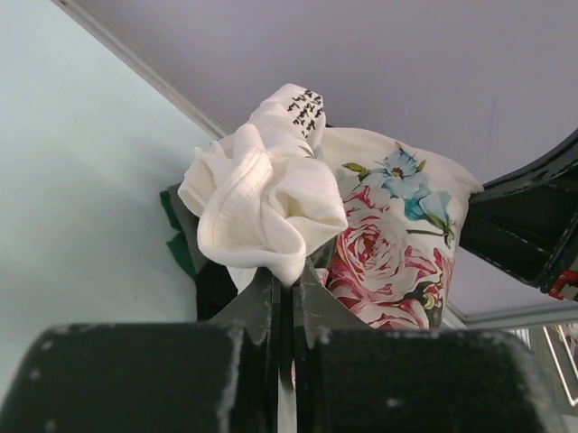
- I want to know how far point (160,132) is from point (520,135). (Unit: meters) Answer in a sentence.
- The actual distance between point (160,132) and point (520,135) is close to 0.480 metres.
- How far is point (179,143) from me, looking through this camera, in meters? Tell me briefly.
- From the lens, point (179,143) is about 0.485 metres away.
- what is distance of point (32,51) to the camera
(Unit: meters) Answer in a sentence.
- From the look of it, point (32,51) is 0.403 metres from the camera.
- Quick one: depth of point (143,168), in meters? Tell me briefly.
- From the lens, point (143,168) is about 0.438 metres away.
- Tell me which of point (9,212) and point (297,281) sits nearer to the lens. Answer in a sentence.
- Point (9,212) and point (297,281) differ in depth, and the closer of them is point (297,281).
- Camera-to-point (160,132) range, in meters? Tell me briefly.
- The z-distance from the camera to point (160,132) is 0.473 metres.
